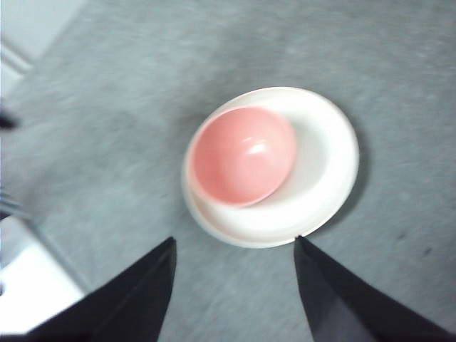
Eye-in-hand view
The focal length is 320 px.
How far is it, along the gripper's heading, from the fingertips to the white plate near (328, 172)?
~221 mm
is the gripper right of the white plate near (328, 172)
Answer yes or no.
no
